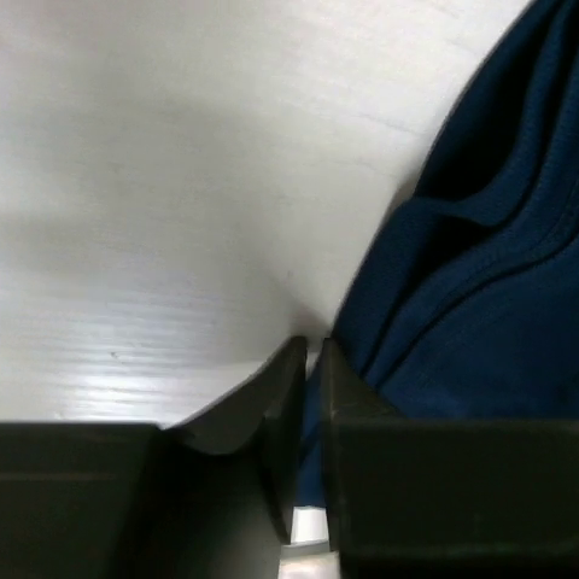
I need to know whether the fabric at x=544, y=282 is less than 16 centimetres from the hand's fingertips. Yes.
